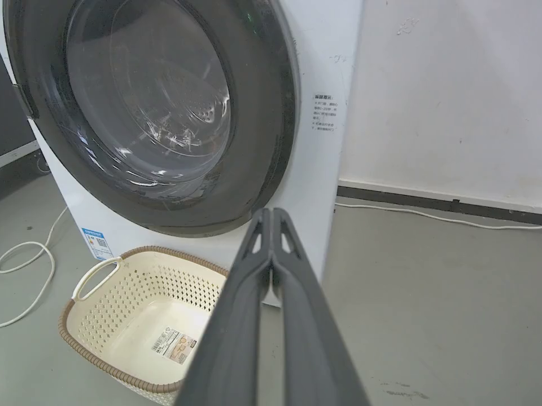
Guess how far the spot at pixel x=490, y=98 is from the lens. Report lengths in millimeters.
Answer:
755
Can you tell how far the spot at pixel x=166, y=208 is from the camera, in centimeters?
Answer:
49.6
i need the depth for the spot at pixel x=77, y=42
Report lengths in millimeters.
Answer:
425
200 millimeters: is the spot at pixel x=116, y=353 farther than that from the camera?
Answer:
Yes.
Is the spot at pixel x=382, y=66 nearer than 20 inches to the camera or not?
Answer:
No.
